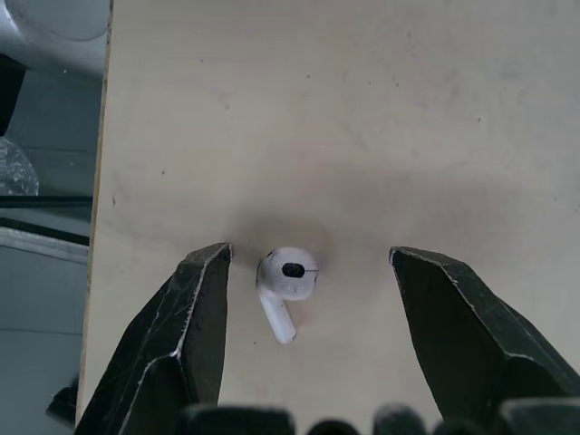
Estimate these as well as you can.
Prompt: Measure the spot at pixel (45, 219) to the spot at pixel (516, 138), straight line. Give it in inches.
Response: 36.7 inches

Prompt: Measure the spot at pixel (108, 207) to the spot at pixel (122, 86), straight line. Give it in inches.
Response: 1.3 inches

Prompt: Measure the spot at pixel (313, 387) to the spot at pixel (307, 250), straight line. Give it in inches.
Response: 1.7 inches

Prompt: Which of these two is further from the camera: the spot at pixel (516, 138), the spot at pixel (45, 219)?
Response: the spot at pixel (45, 219)

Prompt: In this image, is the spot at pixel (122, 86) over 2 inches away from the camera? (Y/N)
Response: Y

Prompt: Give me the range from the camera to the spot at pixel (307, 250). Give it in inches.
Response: 4.2 inches

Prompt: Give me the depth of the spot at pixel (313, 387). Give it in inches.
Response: 4.4 inches

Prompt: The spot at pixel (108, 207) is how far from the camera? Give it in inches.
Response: 4.0 inches

